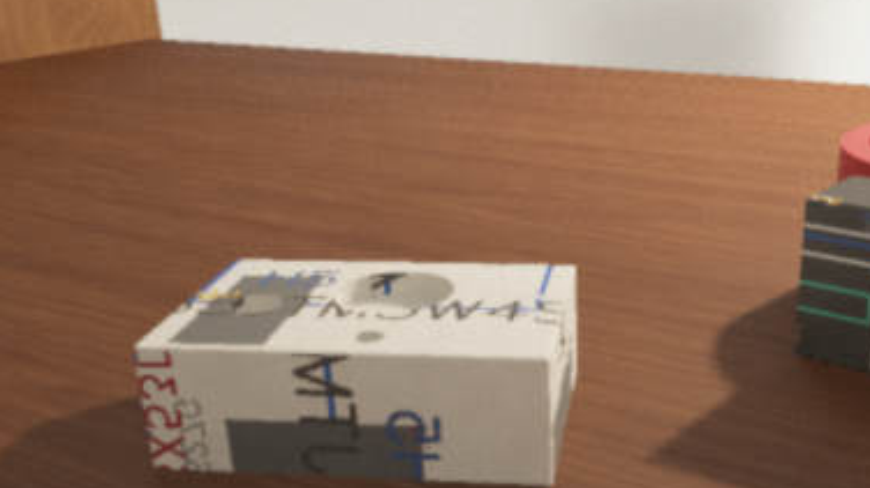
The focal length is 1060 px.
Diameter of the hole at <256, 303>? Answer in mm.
13mm
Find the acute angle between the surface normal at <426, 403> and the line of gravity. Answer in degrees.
90°
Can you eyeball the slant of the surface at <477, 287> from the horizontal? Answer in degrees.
0°
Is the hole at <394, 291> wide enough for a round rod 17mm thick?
yes
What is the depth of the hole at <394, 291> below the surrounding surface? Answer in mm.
6mm
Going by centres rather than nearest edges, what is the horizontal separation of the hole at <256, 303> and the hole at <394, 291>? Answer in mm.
34mm
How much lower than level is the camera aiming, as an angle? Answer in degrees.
18°
